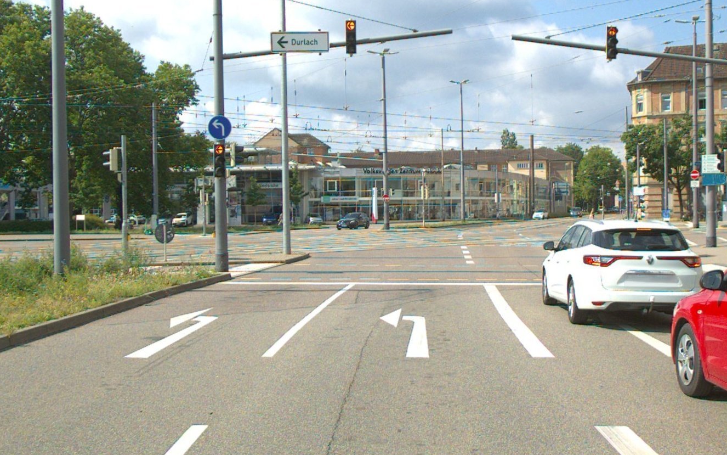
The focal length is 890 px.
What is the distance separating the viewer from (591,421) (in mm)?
6614

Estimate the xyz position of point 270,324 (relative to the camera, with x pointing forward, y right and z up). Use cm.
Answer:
(1220, -127, -126)

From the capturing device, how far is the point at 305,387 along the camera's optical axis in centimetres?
778

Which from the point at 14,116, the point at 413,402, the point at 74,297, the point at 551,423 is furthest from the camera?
the point at 14,116

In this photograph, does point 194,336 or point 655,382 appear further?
point 194,336

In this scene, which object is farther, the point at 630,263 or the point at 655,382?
the point at 630,263

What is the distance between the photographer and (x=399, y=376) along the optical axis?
8.32 m

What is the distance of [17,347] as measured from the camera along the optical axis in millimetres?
10106

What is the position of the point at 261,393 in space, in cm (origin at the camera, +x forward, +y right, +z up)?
(750, -85, -133)

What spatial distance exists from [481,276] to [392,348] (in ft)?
39.8

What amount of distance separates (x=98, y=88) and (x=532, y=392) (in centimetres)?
7698

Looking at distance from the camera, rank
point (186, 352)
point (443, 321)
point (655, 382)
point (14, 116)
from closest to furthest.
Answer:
point (655, 382) < point (186, 352) < point (443, 321) < point (14, 116)

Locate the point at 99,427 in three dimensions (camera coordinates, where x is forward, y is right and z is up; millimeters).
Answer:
(6412, -1880, -1358)

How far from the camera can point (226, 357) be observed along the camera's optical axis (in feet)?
30.7

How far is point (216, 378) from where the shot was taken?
8312 millimetres

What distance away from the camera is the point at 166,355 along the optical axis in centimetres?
944

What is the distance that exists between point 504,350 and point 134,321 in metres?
5.43

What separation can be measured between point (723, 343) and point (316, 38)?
57.0 feet

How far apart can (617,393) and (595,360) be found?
1865 millimetres

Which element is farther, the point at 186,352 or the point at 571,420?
the point at 186,352

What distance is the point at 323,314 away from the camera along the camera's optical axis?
43.9ft

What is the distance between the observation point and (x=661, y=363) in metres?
9.08

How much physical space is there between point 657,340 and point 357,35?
13841 millimetres
